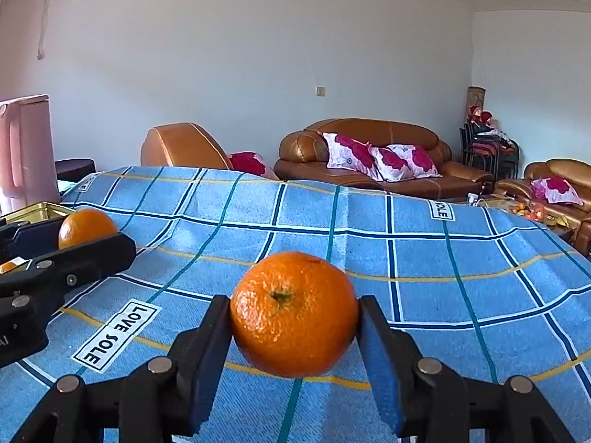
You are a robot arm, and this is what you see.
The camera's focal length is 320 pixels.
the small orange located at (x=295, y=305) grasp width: 0.04 metres
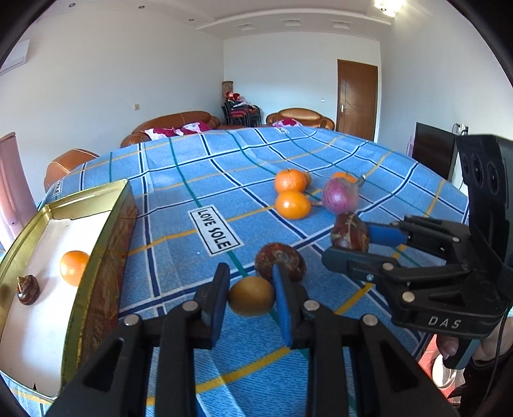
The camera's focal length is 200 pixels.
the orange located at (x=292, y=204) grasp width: 0.04 metres
